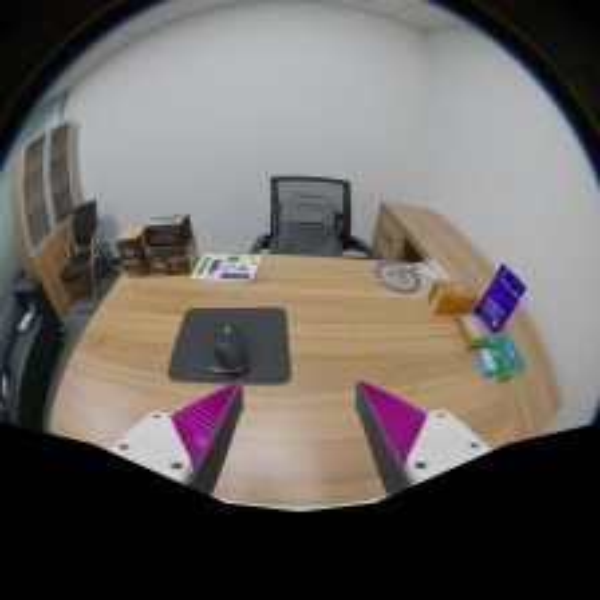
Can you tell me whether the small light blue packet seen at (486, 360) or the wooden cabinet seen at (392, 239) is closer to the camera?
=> The small light blue packet.
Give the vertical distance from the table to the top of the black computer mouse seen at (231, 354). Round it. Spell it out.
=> Three centimetres.
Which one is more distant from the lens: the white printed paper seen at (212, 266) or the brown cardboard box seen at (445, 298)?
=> The white printed paper.
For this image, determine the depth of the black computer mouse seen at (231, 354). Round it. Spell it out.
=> Forty-four centimetres.
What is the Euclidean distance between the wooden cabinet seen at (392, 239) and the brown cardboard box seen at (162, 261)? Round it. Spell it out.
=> One hundred fifteen centimetres.
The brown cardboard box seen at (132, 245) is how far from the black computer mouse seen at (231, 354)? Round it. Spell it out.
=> Forty-seven centimetres.
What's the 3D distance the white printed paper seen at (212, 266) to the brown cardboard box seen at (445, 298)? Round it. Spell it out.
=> Seventy centimetres.
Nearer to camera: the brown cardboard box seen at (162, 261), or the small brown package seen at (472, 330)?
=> The small brown package.
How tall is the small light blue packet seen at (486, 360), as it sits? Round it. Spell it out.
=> Two centimetres.
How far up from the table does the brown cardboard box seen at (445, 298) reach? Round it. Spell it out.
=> Eight centimetres.
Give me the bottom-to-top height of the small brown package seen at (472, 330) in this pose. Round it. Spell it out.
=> Four centimetres.
